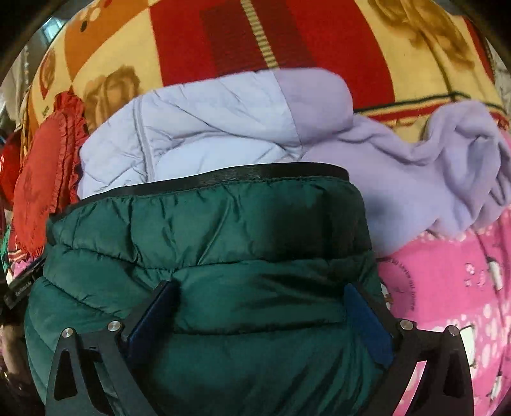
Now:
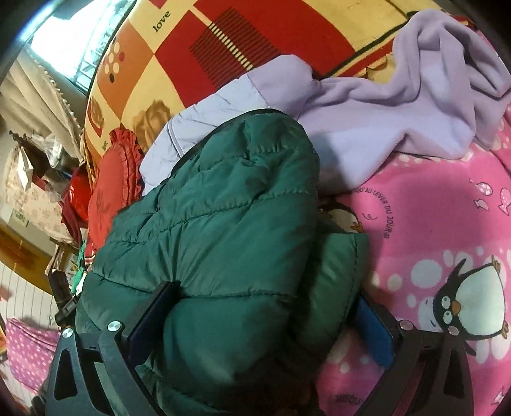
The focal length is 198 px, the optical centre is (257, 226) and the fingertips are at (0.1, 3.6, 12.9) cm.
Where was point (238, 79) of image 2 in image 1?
[256, 73]
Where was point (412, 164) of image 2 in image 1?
[426, 239]
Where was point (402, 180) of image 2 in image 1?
[421, 256]
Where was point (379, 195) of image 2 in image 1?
[404, 269]
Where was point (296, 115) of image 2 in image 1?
[313, 141]
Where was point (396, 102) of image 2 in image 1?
[410, 162]
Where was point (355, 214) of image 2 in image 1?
[387, 286]
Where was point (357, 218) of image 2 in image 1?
[388, 290]
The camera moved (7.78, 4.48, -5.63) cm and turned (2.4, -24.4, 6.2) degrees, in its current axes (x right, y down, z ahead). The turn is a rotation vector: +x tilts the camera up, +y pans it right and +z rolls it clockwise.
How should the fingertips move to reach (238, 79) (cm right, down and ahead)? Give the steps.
Match in image 1: (256, 73)
Lens distortion: significant, but it mostly cancels in the depth
With the camera's turn undone = (256, 73) rotated by (-2.4, 24.4, -6.2) degrees = (326, 72)
Disparity in x = 326 - 238 = 88 px
Pixels from centre = 326 - 257 = 69 px
Depth = (focal length × move right - pixels from centre × move ahead) / disparity = (198 × 7.78 - 69 × (-5.63)) / 88 = (1540.44 - (-388.47)) / 88 = 1928.91 / 88 = 21.9 cm
Right of the camera ≈ -2.7 cm
Down from the camera ≈ -20.6 cm
From the fingertips = (right, down, depth) - fingertips = (-2.7, -20.6, 21.9) - (0.1, 3.6, 12.9) = (-2.8, -24.2, 9.0) cm
Would the fingertips close on that exact spot? no
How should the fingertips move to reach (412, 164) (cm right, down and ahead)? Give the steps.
Match in image 1: (426, 239)
Lens distortion: too large to triangulate
Estimated depth ≈ 11.0 cm
Right of the camera ≈ 11.8 cm
Down from the camera ≈ -4.7 cm
From the fingertips = (right, down, depth) - fingertips = (11.8, -4.7, 11.0) - (0.1, 3.6, 12.9) = (11.7, -8.3, -1.9) cm
Would the fingertips close on that exact spot? no
